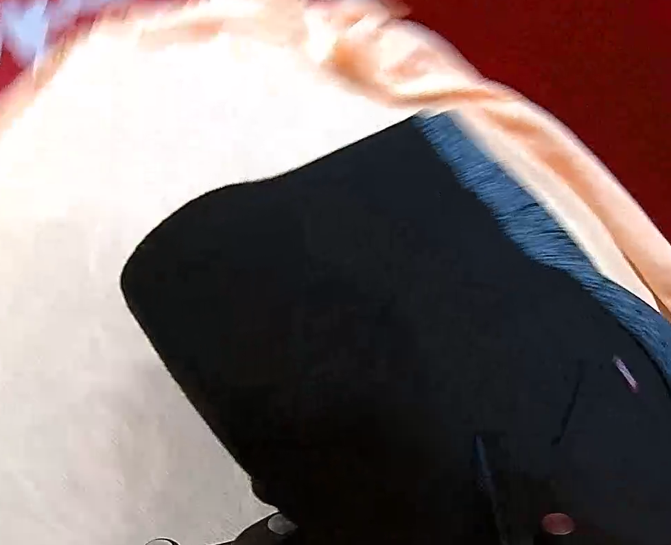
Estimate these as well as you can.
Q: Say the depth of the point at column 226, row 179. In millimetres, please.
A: 198 mm
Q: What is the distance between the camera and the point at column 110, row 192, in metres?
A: 0.186 m
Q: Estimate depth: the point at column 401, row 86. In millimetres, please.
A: 250 mm
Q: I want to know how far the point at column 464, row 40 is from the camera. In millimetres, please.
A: 239 mm
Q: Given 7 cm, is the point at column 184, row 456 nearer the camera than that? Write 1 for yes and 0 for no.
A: 0
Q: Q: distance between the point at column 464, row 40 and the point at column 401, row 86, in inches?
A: 2.1 in
